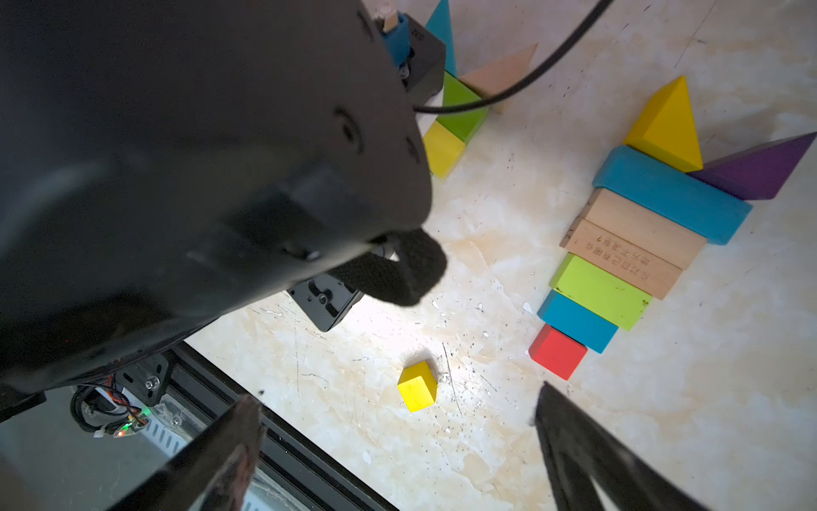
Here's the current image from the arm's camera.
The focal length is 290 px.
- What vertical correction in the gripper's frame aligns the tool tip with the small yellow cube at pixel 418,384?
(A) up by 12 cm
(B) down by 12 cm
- (B) down by 12 cm
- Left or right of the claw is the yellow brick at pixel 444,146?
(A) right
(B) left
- (A) right
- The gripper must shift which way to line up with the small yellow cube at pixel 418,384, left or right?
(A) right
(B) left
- (A) right
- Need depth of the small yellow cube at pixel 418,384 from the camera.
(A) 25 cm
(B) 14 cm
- (A) 25 cm
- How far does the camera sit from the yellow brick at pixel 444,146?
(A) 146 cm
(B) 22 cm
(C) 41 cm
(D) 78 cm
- (B) 22 cm
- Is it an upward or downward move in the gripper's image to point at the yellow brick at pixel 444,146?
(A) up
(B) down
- (A) up
